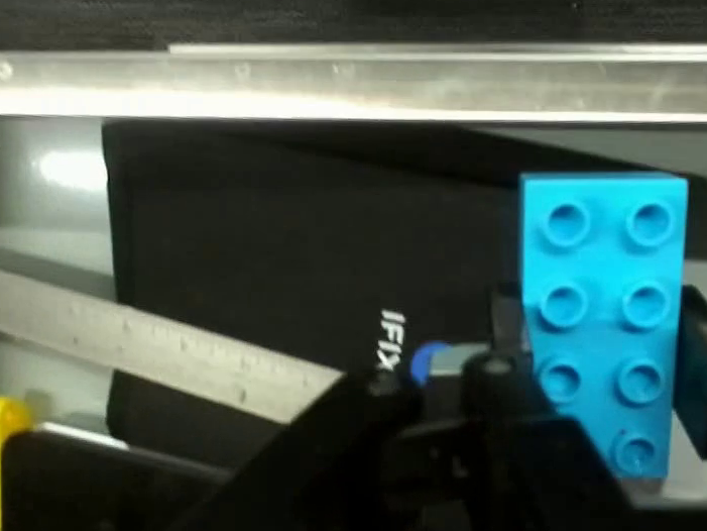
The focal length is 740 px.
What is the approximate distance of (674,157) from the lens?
10.43 inches

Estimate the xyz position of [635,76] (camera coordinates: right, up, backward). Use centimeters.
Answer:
(7.7, 5.2, -19.7)

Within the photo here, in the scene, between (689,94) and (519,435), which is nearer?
(519,435)

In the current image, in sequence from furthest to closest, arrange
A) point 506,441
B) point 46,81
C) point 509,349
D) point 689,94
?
point 46,81, point 689,94, point 509,349, point 506,441

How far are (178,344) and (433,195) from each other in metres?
0.118

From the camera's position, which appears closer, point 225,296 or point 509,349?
point 509,349

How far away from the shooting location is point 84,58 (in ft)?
0.827

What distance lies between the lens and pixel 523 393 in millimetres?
116

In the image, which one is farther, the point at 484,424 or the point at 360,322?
the point at 360,322

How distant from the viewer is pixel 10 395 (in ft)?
1.170

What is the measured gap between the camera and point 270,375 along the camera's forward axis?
11.40 inches

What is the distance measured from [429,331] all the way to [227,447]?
9.7 cm

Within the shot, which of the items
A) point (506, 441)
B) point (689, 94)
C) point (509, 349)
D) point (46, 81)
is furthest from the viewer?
point (46, 81)

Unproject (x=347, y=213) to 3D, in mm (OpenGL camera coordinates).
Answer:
(-2, 19, -276)

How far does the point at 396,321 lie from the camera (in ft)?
0.903

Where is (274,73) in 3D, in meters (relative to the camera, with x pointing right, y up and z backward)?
(-0.023, 0.057, -0.231)

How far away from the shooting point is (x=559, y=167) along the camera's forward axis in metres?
0.252

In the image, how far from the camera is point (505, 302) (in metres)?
0.153

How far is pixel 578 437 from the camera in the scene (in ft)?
0.312

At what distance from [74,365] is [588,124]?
9.85 inches

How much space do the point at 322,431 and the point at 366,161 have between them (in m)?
0.174

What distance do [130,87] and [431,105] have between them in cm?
9.6

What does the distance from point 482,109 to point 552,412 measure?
0.125 metres
